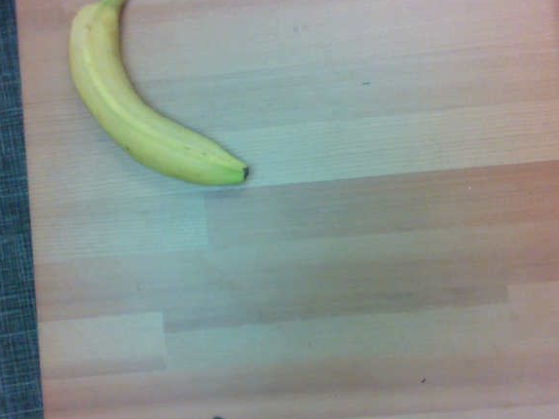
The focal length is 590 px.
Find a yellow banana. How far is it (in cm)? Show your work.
Location: (143, 126)
Edges: (79, 11), (200, 184)
Span in the image = sqrt((200 - 79)**2 + (184 - 11)**2) = 211 px
Actual span ~ 15.5 cm
Distance from the camera = focal length * actual span / span in the image = 590 * 15.5 / 211 = 43.3 cm
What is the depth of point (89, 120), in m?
0.449
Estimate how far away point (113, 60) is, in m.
0.427
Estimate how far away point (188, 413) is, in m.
0.431
